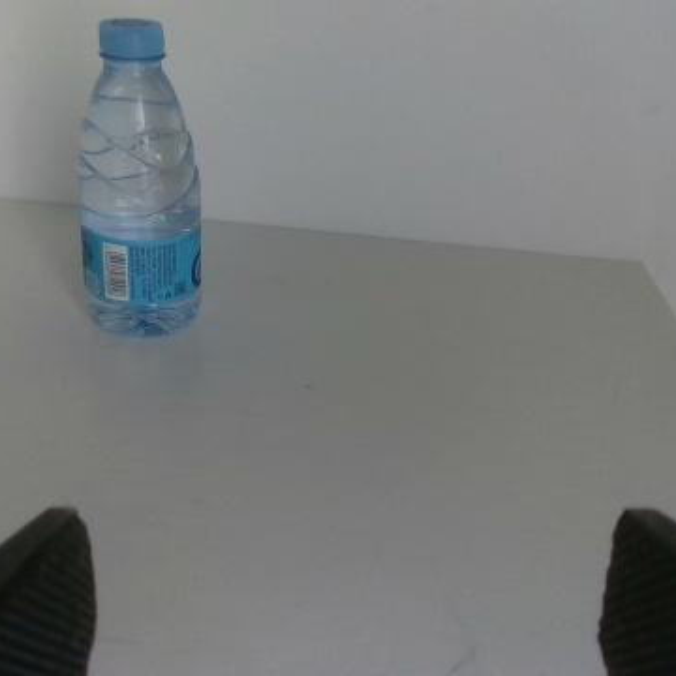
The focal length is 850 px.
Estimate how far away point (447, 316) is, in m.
0.551
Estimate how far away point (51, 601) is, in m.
0.101
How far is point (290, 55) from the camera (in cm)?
58.7
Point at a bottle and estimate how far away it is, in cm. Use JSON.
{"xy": [136, 168], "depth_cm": 44.9}
